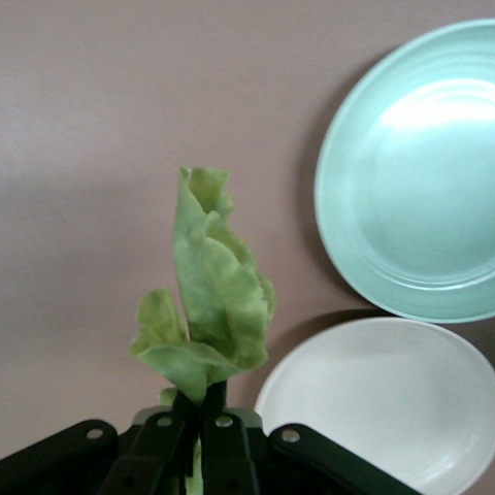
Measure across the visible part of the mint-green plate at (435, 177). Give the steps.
Real size ≈ 19.4 cm
Edges: (435, 31), (435, 321)
Apparent size = 321 - 31 = 290 px
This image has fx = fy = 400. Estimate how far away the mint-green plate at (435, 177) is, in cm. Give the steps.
Distance from the camera = focal length * real size / apparent size = 400 * 19.4 / 290 = 26.8 cm
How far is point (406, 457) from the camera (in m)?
0.350
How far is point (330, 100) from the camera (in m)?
0.275
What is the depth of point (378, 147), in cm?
27.6
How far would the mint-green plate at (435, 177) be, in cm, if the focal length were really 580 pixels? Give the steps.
Distance from the camera = focal length * real size / apparent size = 580 * 19.4 / 290 = 38.8 cm
